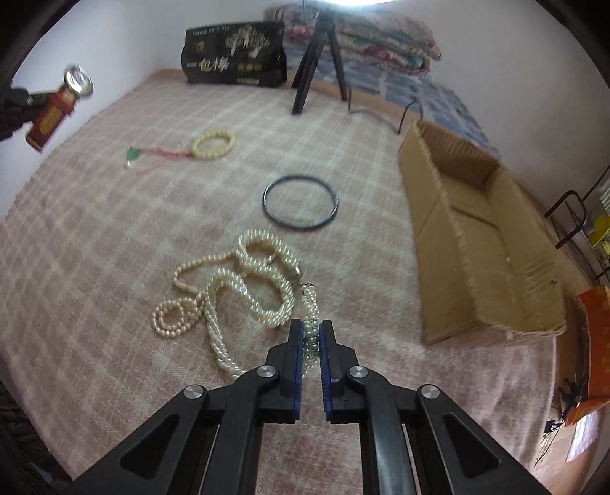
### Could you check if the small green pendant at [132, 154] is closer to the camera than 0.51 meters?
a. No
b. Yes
b.

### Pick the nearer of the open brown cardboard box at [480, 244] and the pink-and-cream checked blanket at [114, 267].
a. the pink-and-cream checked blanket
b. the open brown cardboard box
a.

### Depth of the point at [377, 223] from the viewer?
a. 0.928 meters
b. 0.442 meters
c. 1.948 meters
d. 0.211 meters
d.

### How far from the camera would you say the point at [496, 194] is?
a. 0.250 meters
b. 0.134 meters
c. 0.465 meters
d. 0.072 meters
a.

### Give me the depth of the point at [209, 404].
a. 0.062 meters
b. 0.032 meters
a.

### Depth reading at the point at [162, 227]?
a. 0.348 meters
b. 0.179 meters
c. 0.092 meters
b.

